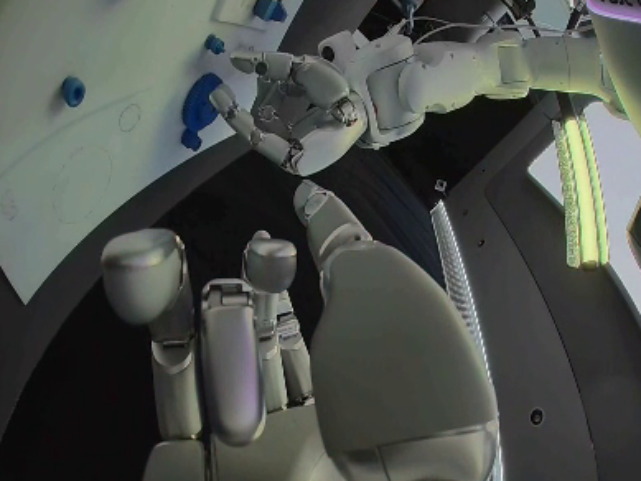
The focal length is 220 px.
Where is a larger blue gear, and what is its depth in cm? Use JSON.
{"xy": [196, 114], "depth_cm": 20.6}
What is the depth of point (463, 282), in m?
1.846
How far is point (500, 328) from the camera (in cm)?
134.9
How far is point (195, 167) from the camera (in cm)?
31.8
